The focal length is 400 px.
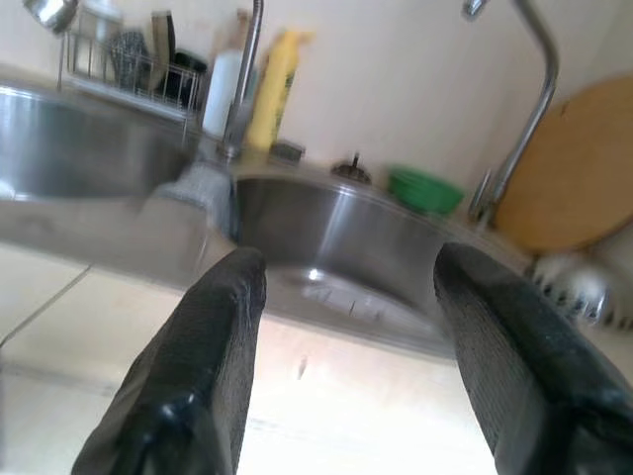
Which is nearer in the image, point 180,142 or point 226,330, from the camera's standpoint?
point 226,330

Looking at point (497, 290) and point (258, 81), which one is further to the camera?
point (258, 81)

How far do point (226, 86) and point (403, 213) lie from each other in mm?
330

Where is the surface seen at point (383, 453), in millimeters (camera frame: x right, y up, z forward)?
(31, -108, 193)

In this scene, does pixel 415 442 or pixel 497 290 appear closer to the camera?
pixel 497 290

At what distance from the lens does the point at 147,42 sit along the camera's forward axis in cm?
59.3

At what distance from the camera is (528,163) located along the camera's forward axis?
2.131ft

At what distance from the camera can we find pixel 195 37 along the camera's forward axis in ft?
2.067

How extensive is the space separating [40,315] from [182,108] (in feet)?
1.588

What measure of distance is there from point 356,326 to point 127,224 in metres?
0.188

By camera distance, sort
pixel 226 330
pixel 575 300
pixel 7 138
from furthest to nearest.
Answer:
1. pixel 7 138
2. pixel 575 300
3. pixel 226 330

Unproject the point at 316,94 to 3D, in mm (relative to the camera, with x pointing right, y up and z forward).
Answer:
(-4, 224, 663)

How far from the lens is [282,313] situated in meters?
0.254

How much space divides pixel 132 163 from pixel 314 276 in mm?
321

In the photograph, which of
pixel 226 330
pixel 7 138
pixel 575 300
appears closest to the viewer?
pixel 226 330

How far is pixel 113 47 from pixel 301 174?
1.054 ft

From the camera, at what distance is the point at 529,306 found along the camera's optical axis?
0.068 meters

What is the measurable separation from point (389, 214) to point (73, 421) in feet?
1.675

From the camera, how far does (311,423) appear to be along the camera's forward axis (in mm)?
187

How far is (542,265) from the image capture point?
47.3 centimetres

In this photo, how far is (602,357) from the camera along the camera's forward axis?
6.0cm

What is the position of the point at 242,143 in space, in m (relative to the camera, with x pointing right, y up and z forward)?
(-0.108, 0.123, 0.571)

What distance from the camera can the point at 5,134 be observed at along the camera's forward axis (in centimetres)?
53.9
